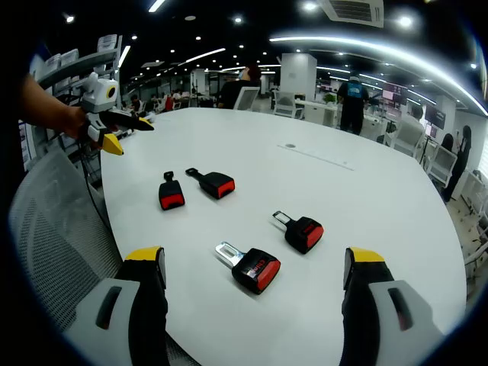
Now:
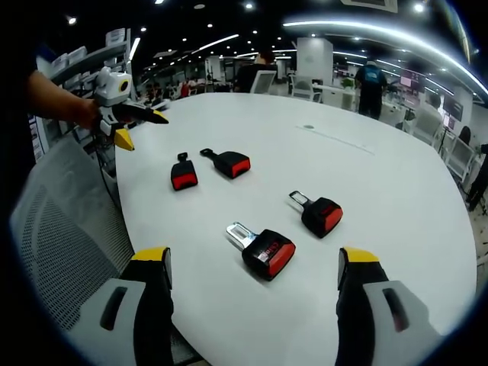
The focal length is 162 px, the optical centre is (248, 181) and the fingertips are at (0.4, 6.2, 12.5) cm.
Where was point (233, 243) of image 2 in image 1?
[223, 262]
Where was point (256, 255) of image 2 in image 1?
[245, 272]
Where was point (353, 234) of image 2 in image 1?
[334, 249]
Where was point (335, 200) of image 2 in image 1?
[316, 219]
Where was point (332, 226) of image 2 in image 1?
[313, 243]
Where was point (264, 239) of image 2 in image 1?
[252, 257]
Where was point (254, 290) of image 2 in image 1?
[244, 304]
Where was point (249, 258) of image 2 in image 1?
[239, 275]
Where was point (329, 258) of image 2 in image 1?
[312, 273]
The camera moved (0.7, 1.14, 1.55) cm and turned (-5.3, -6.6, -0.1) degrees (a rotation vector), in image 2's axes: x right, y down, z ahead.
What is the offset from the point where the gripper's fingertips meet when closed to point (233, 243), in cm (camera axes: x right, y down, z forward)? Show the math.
In image 1: (223, 262)
Lens distortion: small
With the camera's turn undone = (223, 262) rotated by (5.3, 6.6, 0.1) degrees = (242, 243)
Shift in x = 242 - 233 = 9 px, too small to triangulate
Estimated depth ≈ 19.8 cm
Right of the camera ≈ -1.9 cm
Down from the camera ≈ 8.1 cm
Offset = (right, down, depth) - fingertips = (-1.9, 8.1, 19.8) - (0.4, 6.2, 12.5) = (-2.3, 1.9, 7.3) cm
Is that point where the fingertips would close? no
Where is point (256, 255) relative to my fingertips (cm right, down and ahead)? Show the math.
In image 1: (245, 272)
Lens distortion: too large to triangulate
Estimated depth ≈ 15.5 cm
Right of the camera ≈ 0.8 cm
Down from the camera ≈ 7.7 cm
Offset = (right, down, depth) - fingertips = (0.8, 7.7, 15.5) - (0.4, 6.2, 12.5) = (0.4, 1.5, 3.0) cm
Is that point where the fingertips would close? no
